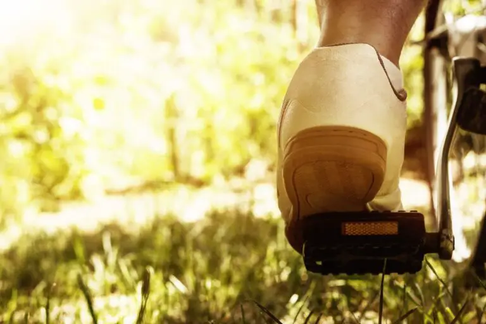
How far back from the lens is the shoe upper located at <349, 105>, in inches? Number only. 25
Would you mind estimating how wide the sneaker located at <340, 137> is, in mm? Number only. 95
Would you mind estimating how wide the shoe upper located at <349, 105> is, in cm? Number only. 10
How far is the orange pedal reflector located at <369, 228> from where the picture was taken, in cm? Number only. 63
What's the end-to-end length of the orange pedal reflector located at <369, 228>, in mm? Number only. 41
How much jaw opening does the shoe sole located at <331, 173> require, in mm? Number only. 94
